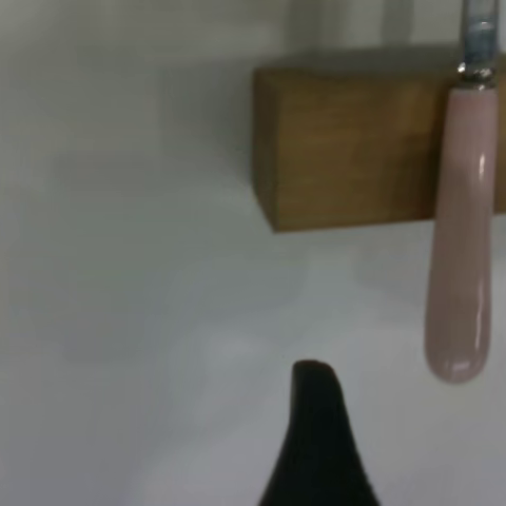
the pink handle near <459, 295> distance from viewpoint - 5.2 inches
